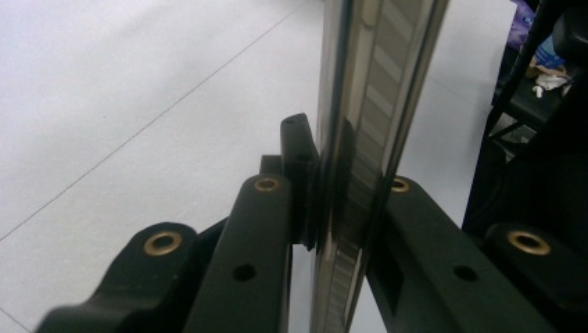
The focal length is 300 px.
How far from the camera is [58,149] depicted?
6.33 inches

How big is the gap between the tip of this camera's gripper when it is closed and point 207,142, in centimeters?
9.7

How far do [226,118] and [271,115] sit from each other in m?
0.030

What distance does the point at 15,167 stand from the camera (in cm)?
15.1

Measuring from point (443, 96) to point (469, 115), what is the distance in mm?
28

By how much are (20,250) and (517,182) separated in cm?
35.4

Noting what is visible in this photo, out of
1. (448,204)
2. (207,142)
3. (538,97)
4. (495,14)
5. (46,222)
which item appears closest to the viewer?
(46,222)

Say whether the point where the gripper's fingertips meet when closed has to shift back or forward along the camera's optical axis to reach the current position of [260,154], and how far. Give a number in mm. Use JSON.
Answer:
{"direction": "forward", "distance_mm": 82}

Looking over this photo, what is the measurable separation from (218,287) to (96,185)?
0.460 ft

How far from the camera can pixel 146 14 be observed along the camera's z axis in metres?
0.227

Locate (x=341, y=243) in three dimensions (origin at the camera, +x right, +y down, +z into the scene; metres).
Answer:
(0.012, 0.019, 0.074)

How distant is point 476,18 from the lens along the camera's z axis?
0.364 meters

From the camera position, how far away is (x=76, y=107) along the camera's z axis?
0.175 m

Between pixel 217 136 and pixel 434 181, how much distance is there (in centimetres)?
15.5

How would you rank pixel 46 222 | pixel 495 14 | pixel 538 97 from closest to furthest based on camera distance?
pixel 46 222 < pixel 495 14 < pixel 538 97

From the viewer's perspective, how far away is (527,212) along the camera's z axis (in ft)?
0.811

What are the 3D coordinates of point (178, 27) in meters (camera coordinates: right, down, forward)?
(-0.089, -0.107, 0.229)

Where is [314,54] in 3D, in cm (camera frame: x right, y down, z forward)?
(1.7, -9.4, 25.1)

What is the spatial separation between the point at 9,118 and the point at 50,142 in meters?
0.026

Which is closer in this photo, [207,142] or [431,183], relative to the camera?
[207,142]

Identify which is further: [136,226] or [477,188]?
[477,188]

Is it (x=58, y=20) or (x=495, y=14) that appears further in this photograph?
(x=495, y=14)

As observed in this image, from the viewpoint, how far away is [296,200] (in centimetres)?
9.0

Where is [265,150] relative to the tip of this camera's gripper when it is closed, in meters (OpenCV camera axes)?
(-0.023, -0.006, 0.085)

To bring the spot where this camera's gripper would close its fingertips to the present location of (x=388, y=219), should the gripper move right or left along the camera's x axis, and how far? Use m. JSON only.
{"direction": "right", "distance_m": 0.018}

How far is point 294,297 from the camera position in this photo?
0.505 ft

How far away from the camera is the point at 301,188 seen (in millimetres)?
88
